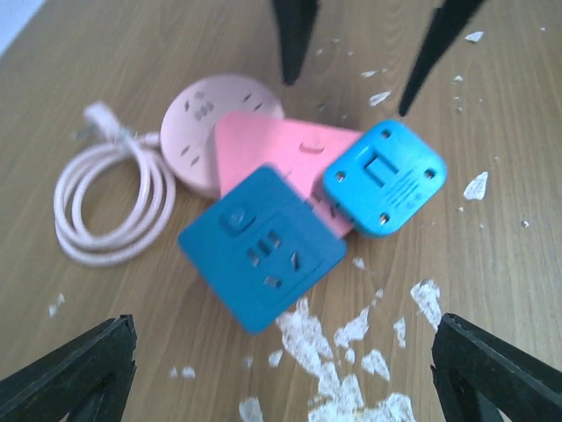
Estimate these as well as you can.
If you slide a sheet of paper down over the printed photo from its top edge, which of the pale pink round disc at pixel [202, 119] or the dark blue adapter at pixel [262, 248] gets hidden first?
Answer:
the pale pink round disc
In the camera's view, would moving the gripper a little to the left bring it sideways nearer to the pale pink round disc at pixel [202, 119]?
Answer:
yes
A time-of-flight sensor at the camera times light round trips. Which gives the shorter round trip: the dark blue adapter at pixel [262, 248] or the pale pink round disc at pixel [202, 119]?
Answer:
the dark blue adapter
